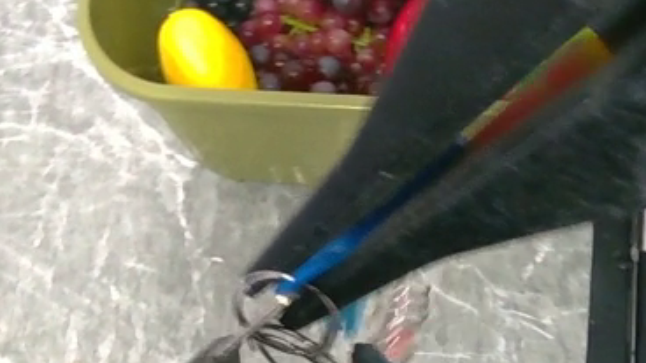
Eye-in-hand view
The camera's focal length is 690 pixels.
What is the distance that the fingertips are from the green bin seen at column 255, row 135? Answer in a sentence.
The separation between the fingertips and the green bin measures 30.7 centimetres.
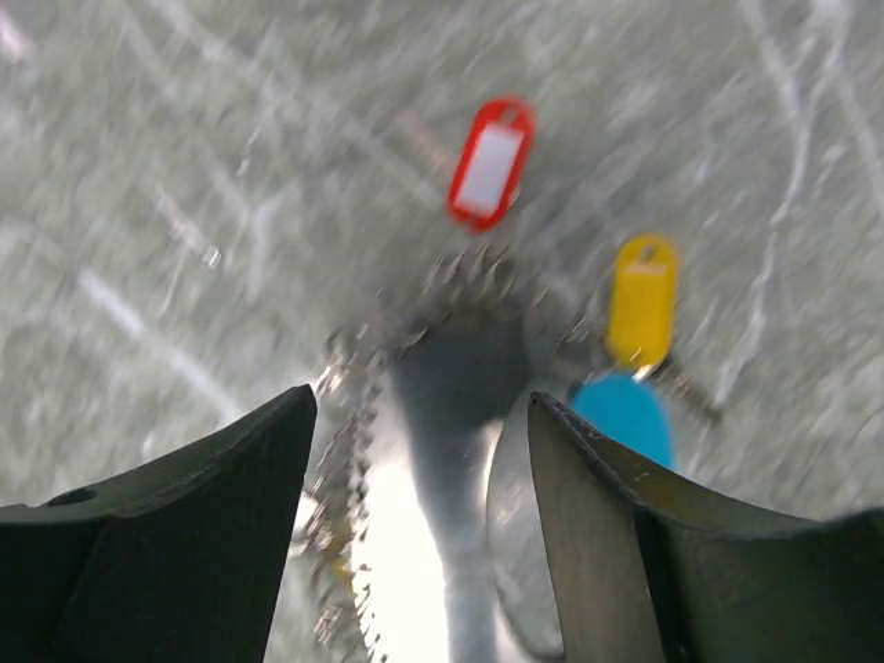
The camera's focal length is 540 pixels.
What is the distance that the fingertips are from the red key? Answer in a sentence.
The separation between the fingertips and the red key measures 10.4 centimetres.
